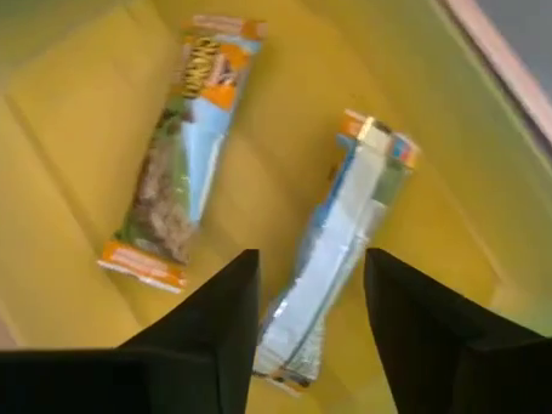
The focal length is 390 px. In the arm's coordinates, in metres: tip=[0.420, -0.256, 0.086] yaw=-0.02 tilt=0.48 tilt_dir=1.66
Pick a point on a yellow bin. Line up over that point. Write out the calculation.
Yellow bin: pixel (27, 60)
Spot straight below the gripper: (306, 255)
Gap right in the picture ≈ -0.144 m
Gap up in the picture ≈ 0.100 m
Picture right, in the arm's axes = (cos(yaw), sin(yaw)) = (cos(-0.02), sin(-0.02)) = (1.000, -0.020)
Picture up, in the arm's axes = (-sin(yaw), cos(yaw)) = (0.020, 1.000)
Move = gap right × picture right + gap up × picture up = -0.144 × (1.000, -0.020) + 0.100 × (0.020, 1.000) = (-0.142, 0.103) m
Target = tip + move = (0.420, -0.256) + (-0.142, 0.103) = (0.278, -0.153) m
Distance to move = √((-0.142)² + 0.103²) = 0.175 m
Lined up before the move (within 0.02 m)? 0.175 ≥ 0.02, so no
